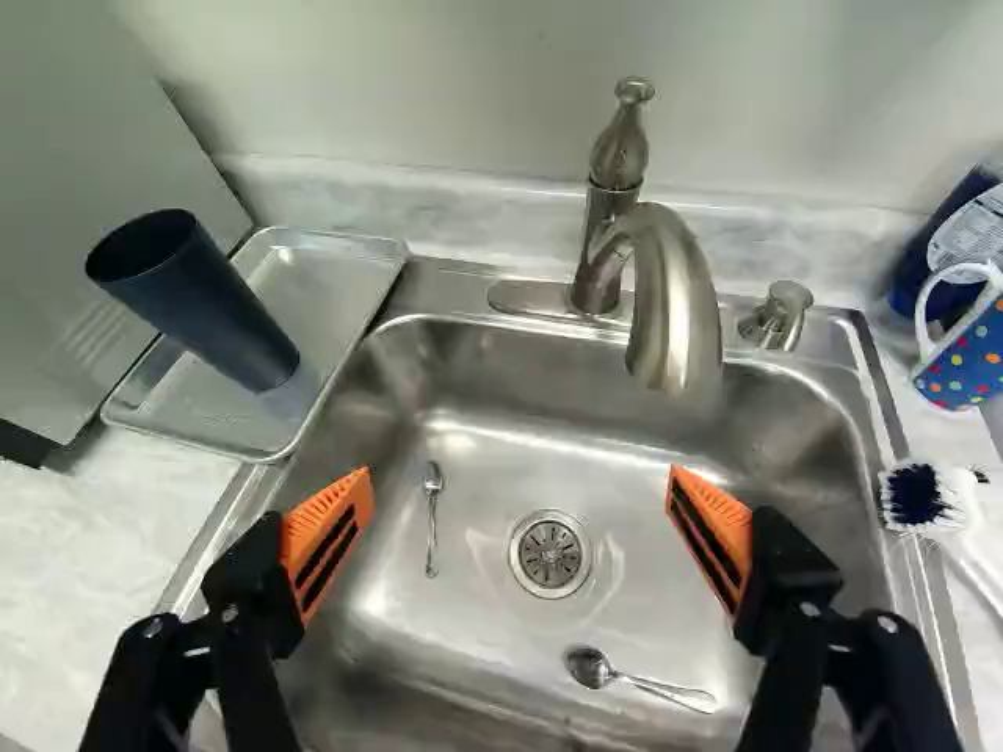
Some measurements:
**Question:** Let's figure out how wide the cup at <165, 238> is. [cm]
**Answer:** I'd put it at 8.1 cm.

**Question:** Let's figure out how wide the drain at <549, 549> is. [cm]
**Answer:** I'd put it at 11.0 cm.

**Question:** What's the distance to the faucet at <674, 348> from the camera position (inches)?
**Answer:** It's 7.6 in away.

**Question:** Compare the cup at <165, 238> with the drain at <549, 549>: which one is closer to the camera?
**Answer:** It looks like the cup is nearer.

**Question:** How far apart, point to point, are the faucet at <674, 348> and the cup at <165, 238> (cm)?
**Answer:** Around 42.1 cm, point to point.

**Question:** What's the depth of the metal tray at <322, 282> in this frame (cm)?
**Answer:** I'd say 50.5 cm.

